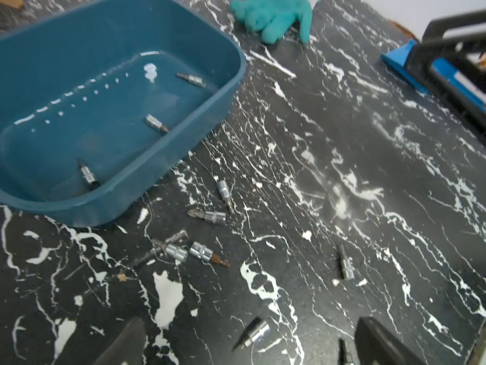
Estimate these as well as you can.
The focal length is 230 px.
Q: Taking the teal glove as reference, does the teal storage box at 47,95 lie to the right or left of it in the picture?
A: Left.
Q: Which is it for the teal glove to reach the teal storage box at 47,95: farther from the camera, or closer to it?
A: Closer.
Q: In image coordinates, must the teal glove move up or down to reach the teal storage box at 47,95?
A: Down.
